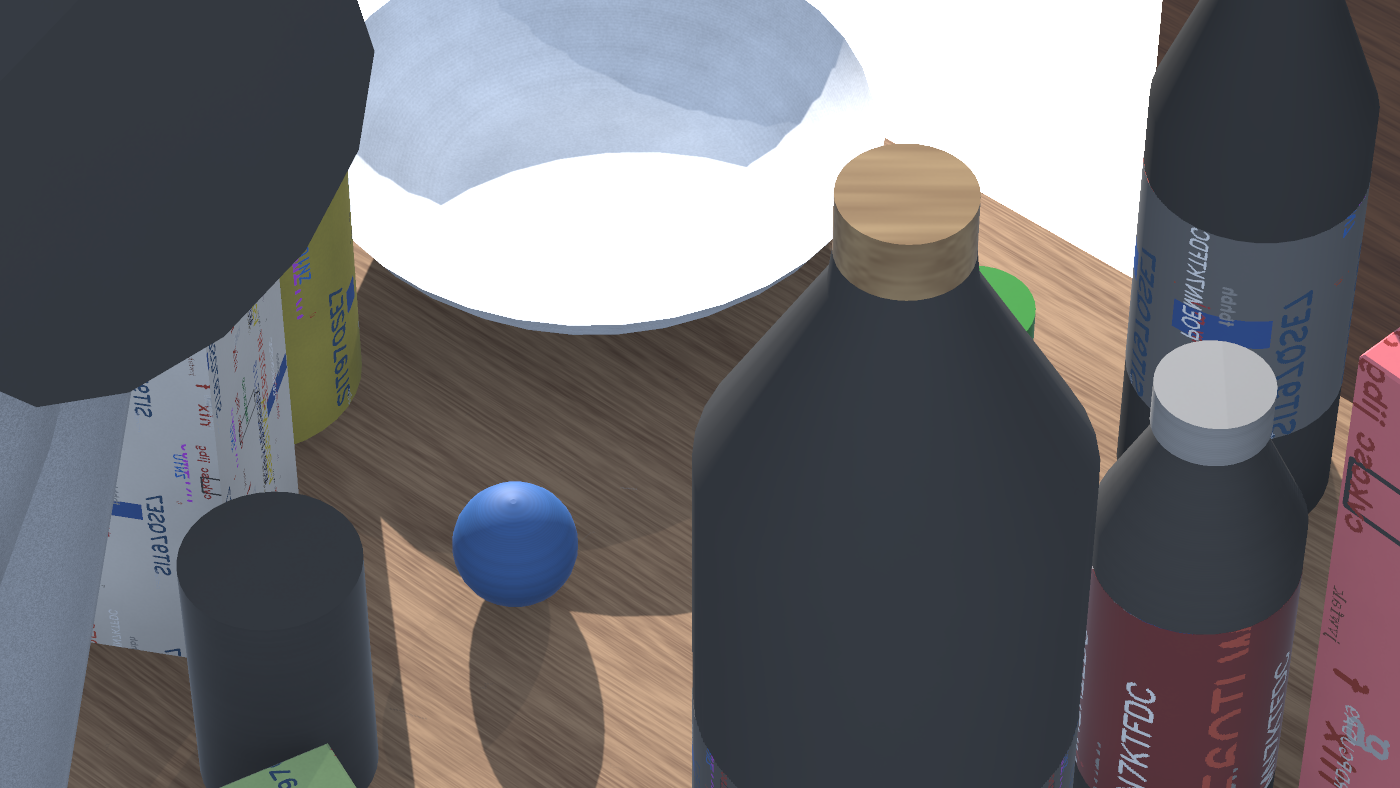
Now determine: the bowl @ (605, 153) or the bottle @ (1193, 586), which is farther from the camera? the bowl
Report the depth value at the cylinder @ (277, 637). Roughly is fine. 1.2 m
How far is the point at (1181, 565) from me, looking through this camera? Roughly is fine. 1.2 m
